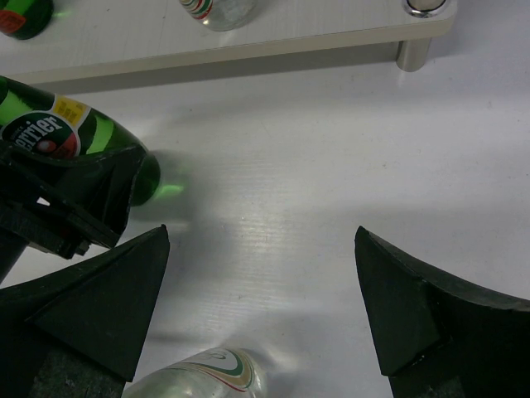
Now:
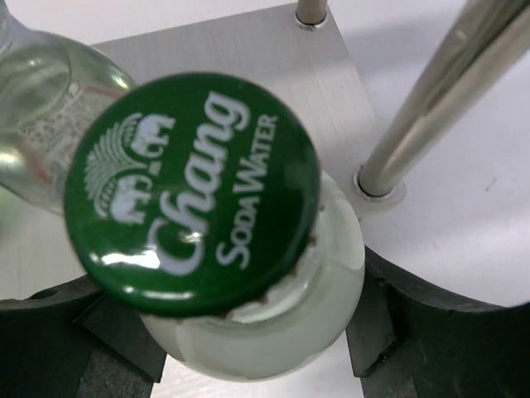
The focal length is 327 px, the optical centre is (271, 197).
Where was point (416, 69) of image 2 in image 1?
out of view
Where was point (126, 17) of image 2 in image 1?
out of view
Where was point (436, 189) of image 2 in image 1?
[515, 50]
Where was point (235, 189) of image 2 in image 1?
out of view
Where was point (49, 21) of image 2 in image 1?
out of view
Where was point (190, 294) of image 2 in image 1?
out of view
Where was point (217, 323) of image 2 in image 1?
out of view
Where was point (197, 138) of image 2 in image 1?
out of view
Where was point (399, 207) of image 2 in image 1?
[462, 63]
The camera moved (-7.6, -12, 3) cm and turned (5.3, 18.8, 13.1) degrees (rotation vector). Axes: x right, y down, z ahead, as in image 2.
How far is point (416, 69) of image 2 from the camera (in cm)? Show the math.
Same point in image 1: out of view, so can't triangulate
Depth ≈ 34.3 cm
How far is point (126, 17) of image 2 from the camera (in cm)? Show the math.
Same point in image 1: out of view, so can't triangulate
Depth ≈ 36.1 cm
